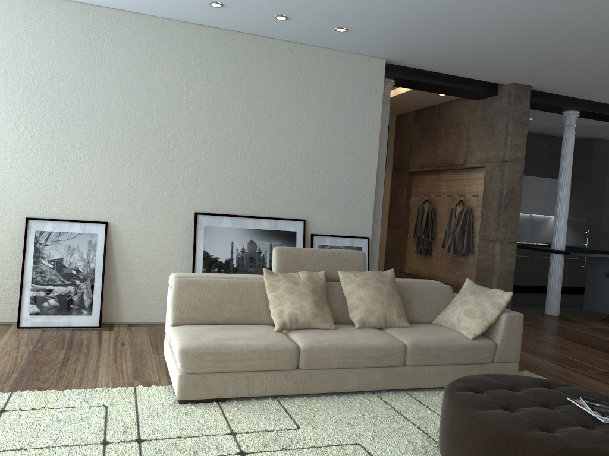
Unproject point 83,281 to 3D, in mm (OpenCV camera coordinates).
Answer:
(-2054, 500, 4904)

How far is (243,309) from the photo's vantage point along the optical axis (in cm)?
383

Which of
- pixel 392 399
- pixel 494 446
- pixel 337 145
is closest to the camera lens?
pixel 494 446

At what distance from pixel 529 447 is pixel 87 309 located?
398cm

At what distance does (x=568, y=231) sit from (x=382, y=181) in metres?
5.81

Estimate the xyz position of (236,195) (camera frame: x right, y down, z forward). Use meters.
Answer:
(-0.70, -0.33, 5.45)

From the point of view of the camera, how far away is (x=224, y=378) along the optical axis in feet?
10.7

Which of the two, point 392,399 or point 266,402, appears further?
point 392,399

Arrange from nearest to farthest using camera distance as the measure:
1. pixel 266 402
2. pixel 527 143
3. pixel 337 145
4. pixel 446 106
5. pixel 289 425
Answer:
pixel 289 425 → pixel 266 402 → pixel 337 145 → pixel 446 106 → pixel 527 143

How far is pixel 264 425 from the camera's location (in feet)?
9.78

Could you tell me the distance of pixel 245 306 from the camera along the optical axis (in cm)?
384

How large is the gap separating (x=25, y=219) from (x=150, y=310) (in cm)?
141

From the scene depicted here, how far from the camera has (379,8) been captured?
4.47m

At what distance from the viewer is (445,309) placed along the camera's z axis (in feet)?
14.2

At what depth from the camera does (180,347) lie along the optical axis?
10.5 ft

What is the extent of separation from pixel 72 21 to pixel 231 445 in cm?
409

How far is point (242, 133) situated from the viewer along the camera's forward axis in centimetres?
543

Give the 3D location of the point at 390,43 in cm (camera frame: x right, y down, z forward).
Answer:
(87, -188, 535)

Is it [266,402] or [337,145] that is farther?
[337,145]

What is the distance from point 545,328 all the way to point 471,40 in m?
3.63

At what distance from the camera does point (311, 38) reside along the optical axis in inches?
213

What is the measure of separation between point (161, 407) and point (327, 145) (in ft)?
11.3

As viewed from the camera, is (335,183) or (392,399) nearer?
(392,399)
